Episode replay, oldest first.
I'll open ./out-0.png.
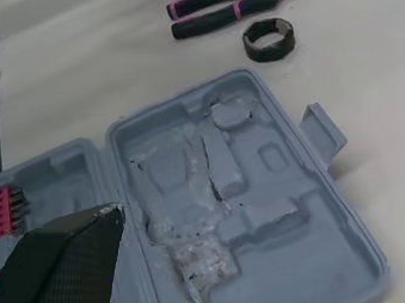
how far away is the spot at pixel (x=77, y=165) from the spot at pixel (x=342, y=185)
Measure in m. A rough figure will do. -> 0.19 metres
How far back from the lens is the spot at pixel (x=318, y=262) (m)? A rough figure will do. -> 0.25 metres
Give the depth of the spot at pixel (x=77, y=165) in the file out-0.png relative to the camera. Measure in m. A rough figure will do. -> 0.35 metres
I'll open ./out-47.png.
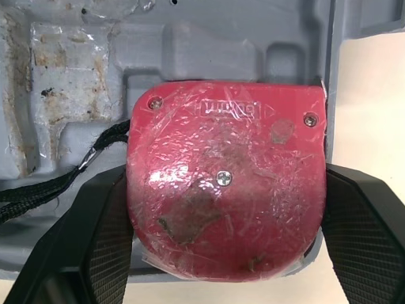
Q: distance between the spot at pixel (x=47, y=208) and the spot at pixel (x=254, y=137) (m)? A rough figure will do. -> 0.07 metres
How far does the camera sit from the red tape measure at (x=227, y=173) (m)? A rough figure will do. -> 0.09 metres
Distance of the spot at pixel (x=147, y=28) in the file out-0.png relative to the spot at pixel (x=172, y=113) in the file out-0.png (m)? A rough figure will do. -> 0.14 metres
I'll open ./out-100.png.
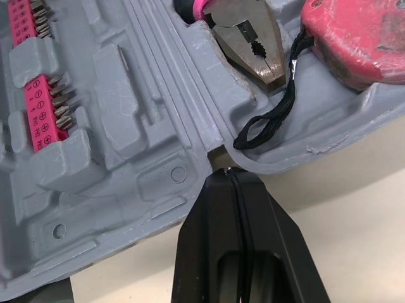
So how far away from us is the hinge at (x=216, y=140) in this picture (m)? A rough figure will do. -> 0.10 metres
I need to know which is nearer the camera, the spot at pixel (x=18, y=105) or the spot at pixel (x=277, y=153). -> The spot at pixel (x=277, y=153)
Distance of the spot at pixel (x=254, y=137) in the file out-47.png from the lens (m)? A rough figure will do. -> 0.09 metres
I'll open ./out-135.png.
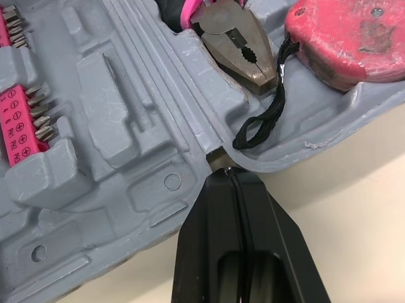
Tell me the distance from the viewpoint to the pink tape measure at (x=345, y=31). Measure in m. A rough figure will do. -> 0.11 metres
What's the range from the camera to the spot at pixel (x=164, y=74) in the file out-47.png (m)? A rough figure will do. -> 0.10 metres
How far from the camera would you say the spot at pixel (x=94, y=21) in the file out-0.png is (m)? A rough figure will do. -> 0.49 metres
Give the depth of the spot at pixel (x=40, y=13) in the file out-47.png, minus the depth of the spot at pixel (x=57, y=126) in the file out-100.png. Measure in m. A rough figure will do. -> -0.03 metres
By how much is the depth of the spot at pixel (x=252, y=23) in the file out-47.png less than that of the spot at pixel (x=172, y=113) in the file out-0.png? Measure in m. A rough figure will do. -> 0.25 metres
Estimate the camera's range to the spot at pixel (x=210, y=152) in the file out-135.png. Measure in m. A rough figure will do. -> 0.10 metres
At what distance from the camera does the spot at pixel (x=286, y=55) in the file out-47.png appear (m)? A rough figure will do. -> 0.11 metres
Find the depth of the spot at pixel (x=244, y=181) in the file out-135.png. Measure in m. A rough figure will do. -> 0.08 metres
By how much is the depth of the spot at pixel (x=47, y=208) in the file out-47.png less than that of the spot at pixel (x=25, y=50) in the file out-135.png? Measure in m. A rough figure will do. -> 0.04 metres
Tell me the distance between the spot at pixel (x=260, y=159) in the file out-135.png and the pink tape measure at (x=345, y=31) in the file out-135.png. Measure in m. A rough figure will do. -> 0.07 metres
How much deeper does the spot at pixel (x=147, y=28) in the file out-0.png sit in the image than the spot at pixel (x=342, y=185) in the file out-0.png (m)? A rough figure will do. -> 0.18 metres
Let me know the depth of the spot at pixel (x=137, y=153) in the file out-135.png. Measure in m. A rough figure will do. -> 0.11 metres
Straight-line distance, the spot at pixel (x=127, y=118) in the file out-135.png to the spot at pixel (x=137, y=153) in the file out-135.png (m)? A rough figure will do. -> 0.02 metres
